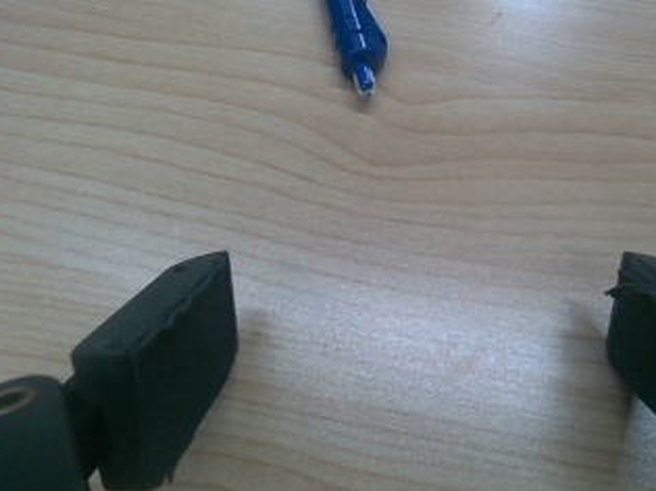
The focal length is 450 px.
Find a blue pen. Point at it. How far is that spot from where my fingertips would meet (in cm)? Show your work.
Where the fingertips would meet: pixel (418, 275), depth ≈ 11.2 cm
Blue pen: pixel (359, 38), depth ≈ 13.8 cm
Forward = object depth - fingertip depth = 13.8 - 11.2 = 2.6 cm
Right of the fingertips ≈ -1.6 cm
Down from the fingertips ≈ -7.1 cm
Distance = sqrt(forward^2 + right^2 + down^2) = sqrt(2.6^2 + (-1.6)^2 + (-7.1)^2) = 7.7 cm
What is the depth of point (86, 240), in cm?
11.5
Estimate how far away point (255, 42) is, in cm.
15.1
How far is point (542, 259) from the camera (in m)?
0.113
